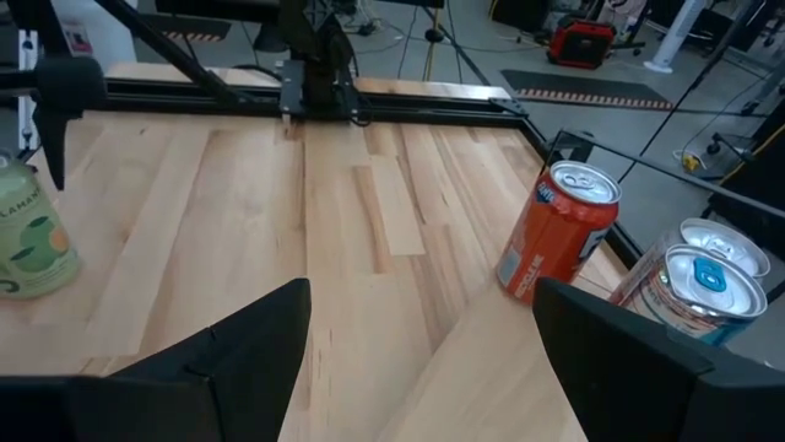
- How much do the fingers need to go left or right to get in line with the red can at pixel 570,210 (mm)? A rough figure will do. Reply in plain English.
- My estimate is 123mm right.
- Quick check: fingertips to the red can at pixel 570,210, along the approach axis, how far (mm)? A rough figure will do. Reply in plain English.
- I'd say 182mm.
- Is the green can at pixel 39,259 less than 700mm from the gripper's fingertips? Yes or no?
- yes
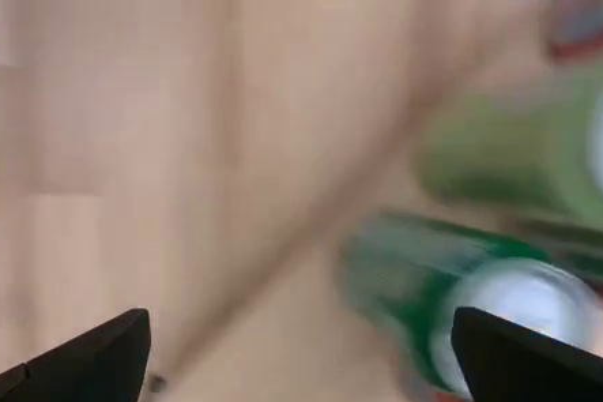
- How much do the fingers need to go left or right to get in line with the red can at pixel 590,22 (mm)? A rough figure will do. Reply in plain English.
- My estimate is 153mm right.
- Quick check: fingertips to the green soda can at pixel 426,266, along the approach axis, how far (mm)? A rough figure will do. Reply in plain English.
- I'd say 62mm.
